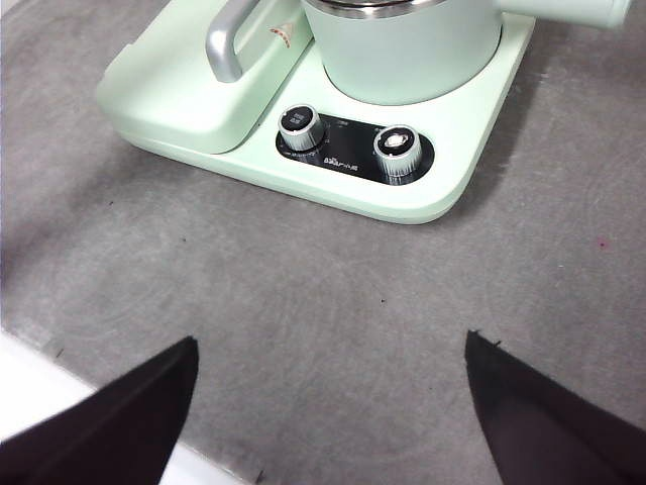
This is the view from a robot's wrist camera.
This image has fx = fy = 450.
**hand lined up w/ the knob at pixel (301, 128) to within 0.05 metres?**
Yes.

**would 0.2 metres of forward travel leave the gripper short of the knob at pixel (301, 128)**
Yes.

